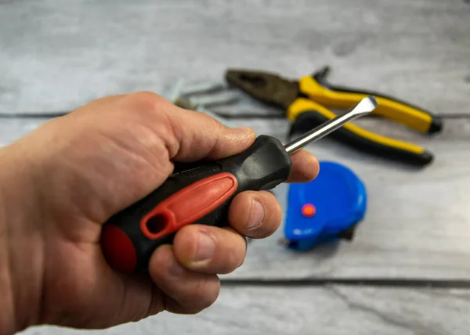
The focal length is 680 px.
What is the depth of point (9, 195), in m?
0.261
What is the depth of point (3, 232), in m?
0.261
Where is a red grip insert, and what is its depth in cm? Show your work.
Location: (189, 205)
Endpoints: (142, 232), (236, 178)
Size in the image = √((236 − 142)² + (232 − 178)²) = 108 px
Real size ≈ 4.0 cm
Depth = focal length × real size ÷ size in the image = 680 × 4.0 ÷ 108 = 25.2 cm
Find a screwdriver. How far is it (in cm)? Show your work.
Location: (204, 194)
Endpoints: (103, 250), (375, 100)
Size in the image = √((375 − 103)² + (250 − 100)²) = 311 px
Real size ≈ 11.8 cm
Depth = focal length × real size ÷ size in the image = 680 × 11.8 ÷ 311 = 25.8 cm
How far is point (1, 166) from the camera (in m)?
0.262
